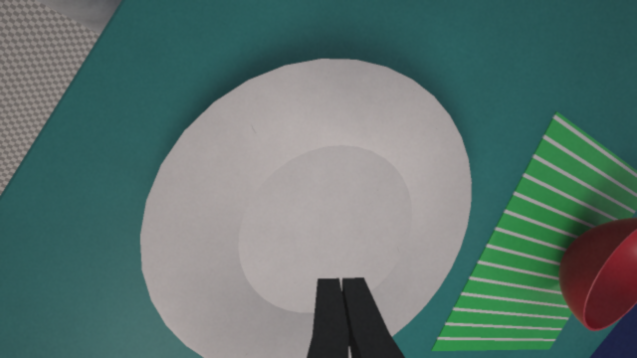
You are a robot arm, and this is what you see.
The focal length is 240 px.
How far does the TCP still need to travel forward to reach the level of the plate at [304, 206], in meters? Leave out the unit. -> 0.08
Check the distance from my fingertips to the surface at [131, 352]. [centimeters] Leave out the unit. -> 17
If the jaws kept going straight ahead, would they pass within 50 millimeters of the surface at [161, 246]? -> No
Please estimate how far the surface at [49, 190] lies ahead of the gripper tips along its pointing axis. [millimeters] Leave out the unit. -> 38
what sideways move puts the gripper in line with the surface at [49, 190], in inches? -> left 6
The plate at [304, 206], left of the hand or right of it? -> left
